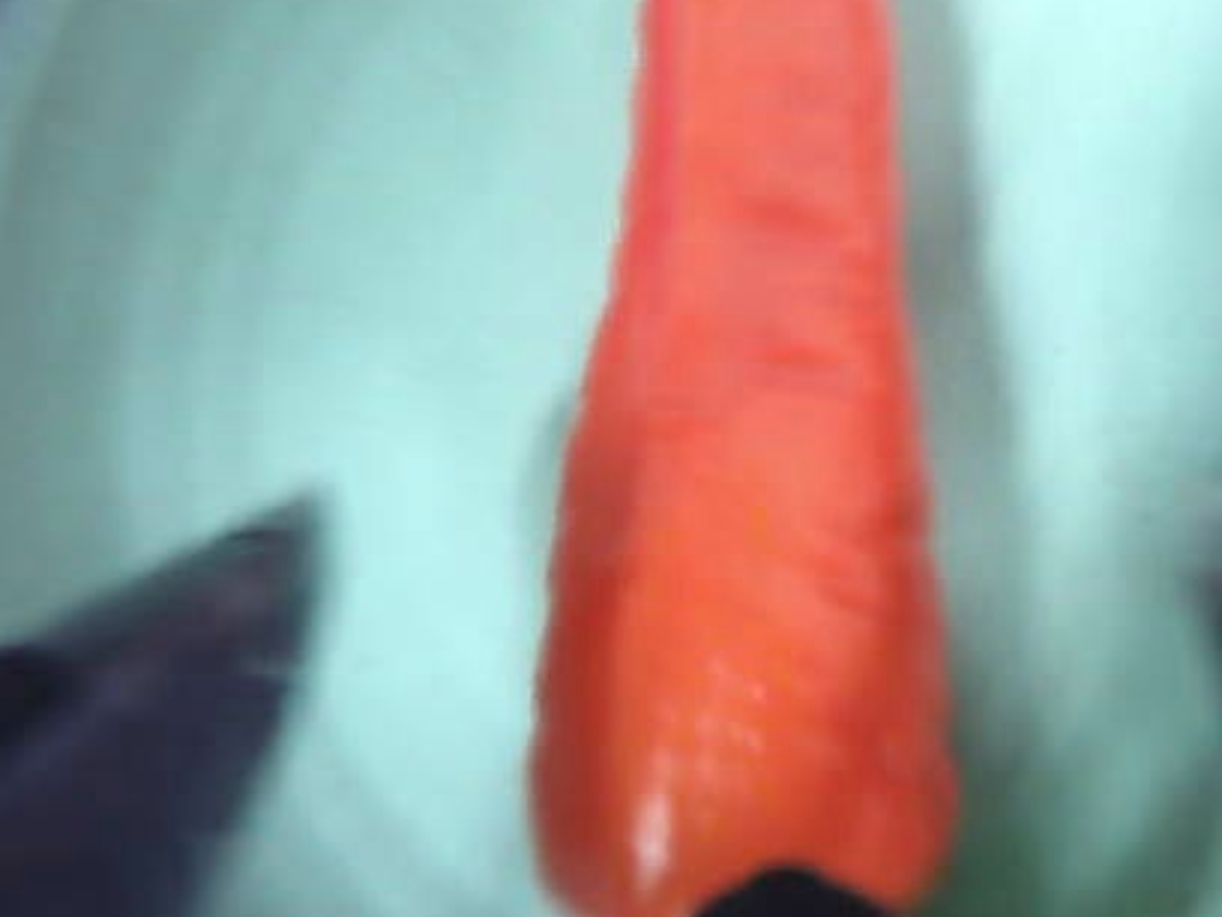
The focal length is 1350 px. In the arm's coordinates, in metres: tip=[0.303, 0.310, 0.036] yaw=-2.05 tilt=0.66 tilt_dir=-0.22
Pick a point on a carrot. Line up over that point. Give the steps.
Carrot: pixel (744, 418)
Spot straight below the gripper: (765, 523)
Gap right in the picture: about 0.000 m
Gap up in the picture: about 0.008 m
Picture right, in the arm's axes = (cos(yaw), sin(yaw)) = (cos(-2.05), sin(-2.05)) = (-0.461, -0.887)
Picture up, in the arm's axes = (-sin(yaw), cos(yaw)) = (0.887, -0.461)
Move = gap right * picture right + gap up * picture up = 0.000 * (-0.461, -0.887) + 0.008 * (0.887, -0.461) = (0.007, -0.004) m
New position = tip + move = (0.303, 0.310) + (0.007, -0.004) = (0.310, 0.306) m
Distance to move = sqrt(0.007^2 + (-0.004)^2) = 0.008 m
Lined up already (within 0.02 m)? 0.008 < 0.02, so yes
